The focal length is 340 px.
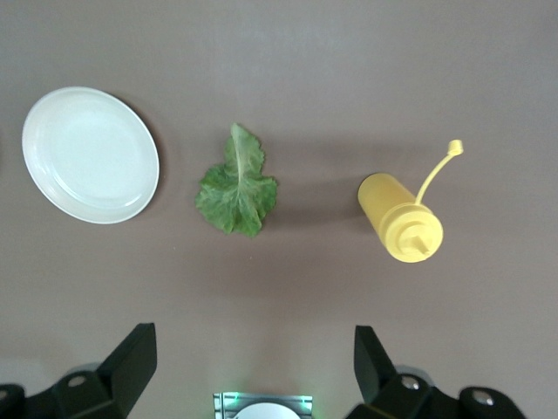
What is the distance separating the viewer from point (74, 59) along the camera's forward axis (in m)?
0.470

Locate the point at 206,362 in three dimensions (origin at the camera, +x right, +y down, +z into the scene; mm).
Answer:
(-142, 286, 634)

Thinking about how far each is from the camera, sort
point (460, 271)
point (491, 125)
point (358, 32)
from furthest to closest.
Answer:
point (460, 271), point (491, 125), point (358, 32)

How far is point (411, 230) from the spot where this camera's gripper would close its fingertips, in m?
0.176

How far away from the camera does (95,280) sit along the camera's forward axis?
584 millimetres

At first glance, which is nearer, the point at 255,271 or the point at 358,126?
the point at 358,126

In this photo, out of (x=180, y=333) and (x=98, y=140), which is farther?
(x=180, y=333)

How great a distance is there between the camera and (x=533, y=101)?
0.466 m

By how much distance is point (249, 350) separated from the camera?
0.622m

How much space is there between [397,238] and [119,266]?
47.7cm

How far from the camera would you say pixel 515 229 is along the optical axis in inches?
20.76

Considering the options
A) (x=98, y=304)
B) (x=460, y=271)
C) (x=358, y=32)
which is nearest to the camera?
(x=358, y=32)

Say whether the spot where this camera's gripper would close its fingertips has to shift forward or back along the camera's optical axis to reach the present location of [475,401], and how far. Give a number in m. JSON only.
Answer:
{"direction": "back", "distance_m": 0.069}

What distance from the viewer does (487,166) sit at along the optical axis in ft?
1.632

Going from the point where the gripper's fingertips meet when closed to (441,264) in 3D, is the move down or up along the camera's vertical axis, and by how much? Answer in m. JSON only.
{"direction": "down", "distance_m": 0.027}

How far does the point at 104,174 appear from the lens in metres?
0.517

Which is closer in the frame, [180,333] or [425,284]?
[425,284]

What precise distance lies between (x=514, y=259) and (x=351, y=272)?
0.867 feet

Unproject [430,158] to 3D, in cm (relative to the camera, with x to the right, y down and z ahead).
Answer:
(22.0, -7.8, 49.7)

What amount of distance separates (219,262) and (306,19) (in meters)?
0.385

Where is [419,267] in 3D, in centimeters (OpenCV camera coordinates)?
(22.9, 9.3, 55.5)

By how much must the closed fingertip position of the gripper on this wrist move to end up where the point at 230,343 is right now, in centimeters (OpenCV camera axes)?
(-8.2, 18.4, 45.4)

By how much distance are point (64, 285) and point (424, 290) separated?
625 millimetres

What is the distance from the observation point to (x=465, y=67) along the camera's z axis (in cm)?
45.5

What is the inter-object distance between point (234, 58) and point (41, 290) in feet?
1.711

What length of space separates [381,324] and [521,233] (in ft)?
0.885

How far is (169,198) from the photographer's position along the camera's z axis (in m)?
0.532
